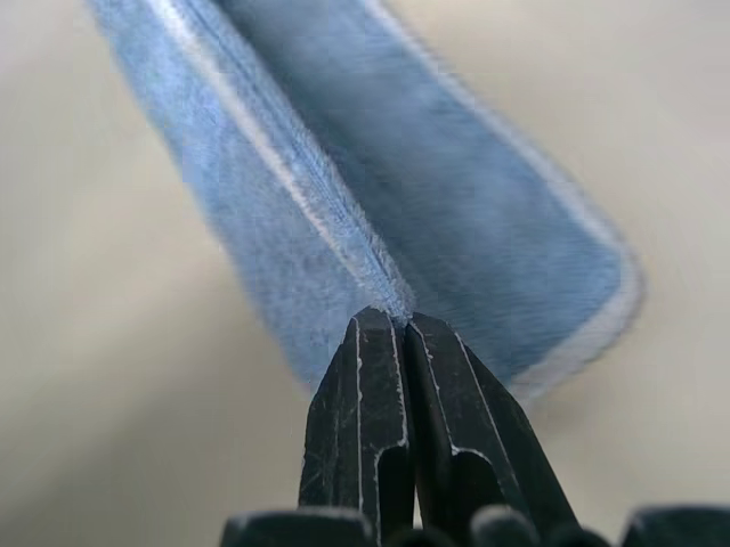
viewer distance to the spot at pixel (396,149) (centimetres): 16
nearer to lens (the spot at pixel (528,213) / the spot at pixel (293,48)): spot at pixel (528,213)
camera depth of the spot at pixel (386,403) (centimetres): 6
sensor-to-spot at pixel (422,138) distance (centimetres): 17
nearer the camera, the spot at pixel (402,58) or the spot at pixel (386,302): spot at pixel (386,302)
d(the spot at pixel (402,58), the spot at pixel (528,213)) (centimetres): 9
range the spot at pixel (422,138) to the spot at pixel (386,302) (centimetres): 10
